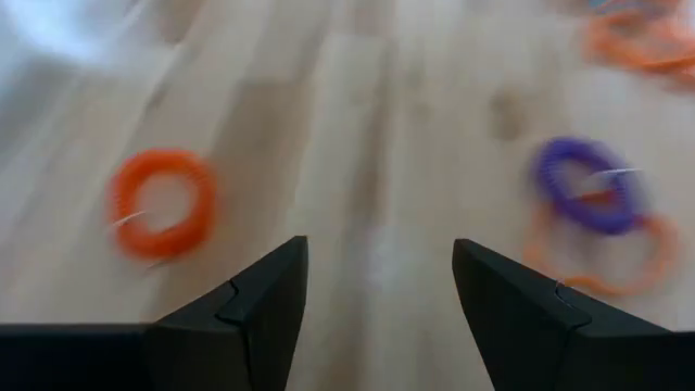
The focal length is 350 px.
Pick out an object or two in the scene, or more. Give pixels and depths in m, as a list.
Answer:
- purple coil [586, 185]: 0.168 m
- orange coil [163, 201]: 0.159 m

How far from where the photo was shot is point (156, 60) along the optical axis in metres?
0.207

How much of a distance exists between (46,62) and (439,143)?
23.0cm

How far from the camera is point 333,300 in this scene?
14.1cm

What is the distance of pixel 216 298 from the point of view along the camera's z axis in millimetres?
69

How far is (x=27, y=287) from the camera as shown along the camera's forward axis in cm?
14.0

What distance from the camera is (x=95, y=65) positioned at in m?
0.203

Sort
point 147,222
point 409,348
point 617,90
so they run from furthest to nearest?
point 617,90 > point 147,222 > point 409,348

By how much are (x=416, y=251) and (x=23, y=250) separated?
16.7 cm

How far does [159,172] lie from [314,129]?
7.8 cm

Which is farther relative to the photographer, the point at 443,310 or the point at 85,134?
the point at 85,134

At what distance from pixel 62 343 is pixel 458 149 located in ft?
0.563

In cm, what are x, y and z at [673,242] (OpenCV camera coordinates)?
(14.5, 2.0, 15.6)

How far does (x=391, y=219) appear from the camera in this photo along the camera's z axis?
0.520 feet

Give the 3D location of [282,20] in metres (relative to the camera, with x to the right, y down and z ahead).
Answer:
(-0.044, -0.116, 0.228)

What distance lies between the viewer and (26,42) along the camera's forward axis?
0.694 feet

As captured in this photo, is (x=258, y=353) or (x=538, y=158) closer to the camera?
(x=258, y=353)

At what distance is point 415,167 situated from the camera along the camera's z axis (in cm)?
17.3
